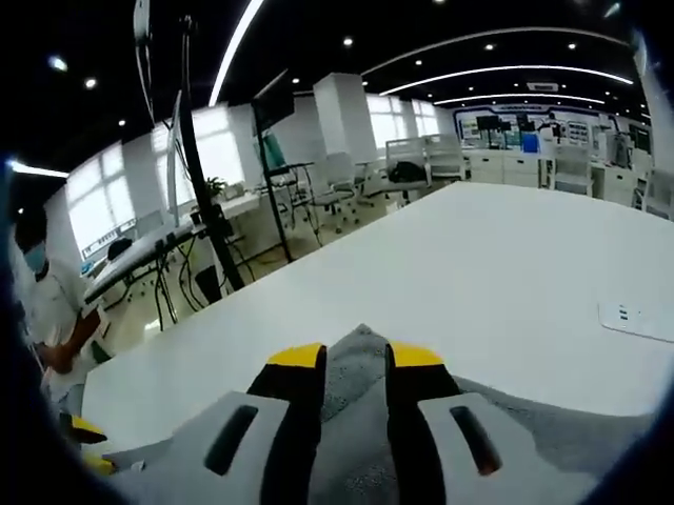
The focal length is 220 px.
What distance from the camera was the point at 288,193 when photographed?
1901 millimetres

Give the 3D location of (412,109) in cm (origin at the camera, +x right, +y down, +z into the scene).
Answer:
(185.5, -400.3, 548.5)

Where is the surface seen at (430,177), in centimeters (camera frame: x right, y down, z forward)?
(83.9, -71.6, 212.9)

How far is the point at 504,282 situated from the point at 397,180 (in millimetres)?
2224

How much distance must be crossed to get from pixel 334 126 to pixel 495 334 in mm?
4383

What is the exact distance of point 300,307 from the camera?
26.3 centimetres

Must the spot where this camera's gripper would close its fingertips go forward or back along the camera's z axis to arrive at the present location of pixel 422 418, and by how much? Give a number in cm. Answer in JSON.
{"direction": "back", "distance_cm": 7.8}

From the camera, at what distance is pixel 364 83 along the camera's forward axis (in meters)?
4.336

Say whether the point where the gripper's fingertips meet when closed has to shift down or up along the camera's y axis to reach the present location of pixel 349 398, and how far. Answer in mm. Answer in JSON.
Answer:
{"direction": "down", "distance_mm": 58}

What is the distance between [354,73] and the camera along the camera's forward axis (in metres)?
3.647

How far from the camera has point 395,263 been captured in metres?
0.315

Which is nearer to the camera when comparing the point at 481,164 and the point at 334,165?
the point at 481,164

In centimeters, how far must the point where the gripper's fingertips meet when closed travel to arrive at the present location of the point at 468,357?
9.6

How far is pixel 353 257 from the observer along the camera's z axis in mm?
361

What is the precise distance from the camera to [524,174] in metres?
1.654

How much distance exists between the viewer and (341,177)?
314.2cm

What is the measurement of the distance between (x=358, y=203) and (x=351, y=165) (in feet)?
3.235

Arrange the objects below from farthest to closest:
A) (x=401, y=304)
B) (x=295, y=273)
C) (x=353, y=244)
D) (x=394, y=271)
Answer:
1. (x=353, y=244)
2. (x=295, y=273)
3. (x=394, y=271)
4. (x=401, y=304)

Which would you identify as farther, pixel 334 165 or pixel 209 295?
pixel 334 165

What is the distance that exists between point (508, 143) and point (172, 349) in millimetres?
5974

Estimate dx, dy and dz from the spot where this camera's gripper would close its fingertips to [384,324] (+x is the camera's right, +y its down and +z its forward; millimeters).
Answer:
(24, 22, 83)

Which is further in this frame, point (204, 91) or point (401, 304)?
point (204, 91)

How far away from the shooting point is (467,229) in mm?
368

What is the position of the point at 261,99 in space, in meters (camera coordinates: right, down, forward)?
(-0.633, -1.071, 1.279)

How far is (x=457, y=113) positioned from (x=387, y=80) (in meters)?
2.601

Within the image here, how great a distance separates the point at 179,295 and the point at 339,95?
4.171 m

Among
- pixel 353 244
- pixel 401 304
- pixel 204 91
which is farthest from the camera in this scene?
pixel 204 91
